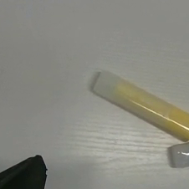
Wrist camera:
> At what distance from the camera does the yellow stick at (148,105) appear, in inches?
12.4in.
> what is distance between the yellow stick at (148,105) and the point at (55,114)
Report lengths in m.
0.087m.
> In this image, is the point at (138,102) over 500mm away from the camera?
No.
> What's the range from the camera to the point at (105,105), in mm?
320mm.
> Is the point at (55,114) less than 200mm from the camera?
No.
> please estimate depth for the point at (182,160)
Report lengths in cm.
31.5cm.
